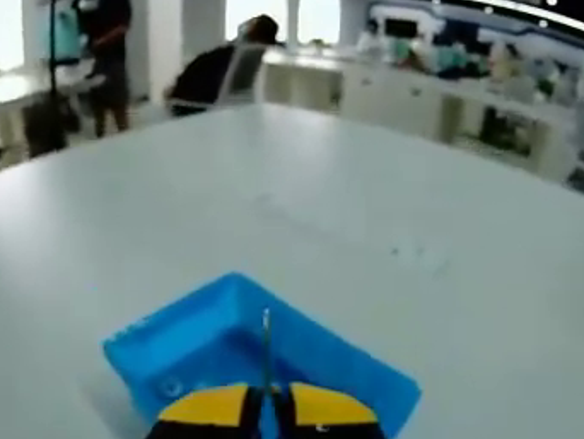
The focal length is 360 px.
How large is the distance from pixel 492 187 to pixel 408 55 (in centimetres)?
457.8

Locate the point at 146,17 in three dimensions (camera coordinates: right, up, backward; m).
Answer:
(-1.795, 2.526, -3.767)

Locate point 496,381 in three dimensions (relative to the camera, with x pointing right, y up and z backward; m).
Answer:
(0.176, -0.139, -0.253)

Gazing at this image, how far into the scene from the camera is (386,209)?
0.52m

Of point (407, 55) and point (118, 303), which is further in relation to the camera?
point (407, 55)

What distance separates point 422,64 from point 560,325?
16.209 feet

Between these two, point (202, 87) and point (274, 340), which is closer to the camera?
point (274, 340)

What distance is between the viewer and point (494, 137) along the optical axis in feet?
12.45

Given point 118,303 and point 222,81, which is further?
point 222,81

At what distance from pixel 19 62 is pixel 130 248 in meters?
4.30

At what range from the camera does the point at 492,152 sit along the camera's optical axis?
3308 mm

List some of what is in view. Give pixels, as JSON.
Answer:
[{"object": "tweezers", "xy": [265, 344]}]

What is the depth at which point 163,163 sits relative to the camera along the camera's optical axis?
614 mm

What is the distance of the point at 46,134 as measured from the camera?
6.446 feet

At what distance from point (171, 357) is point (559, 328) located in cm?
38.5

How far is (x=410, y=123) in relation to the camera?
232.2 cm

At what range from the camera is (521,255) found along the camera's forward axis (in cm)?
42.8

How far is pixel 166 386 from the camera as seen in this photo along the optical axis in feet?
0.76
